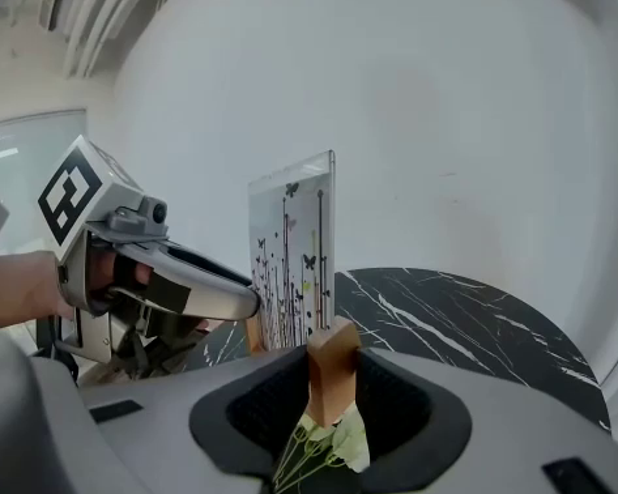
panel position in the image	(294, 262)
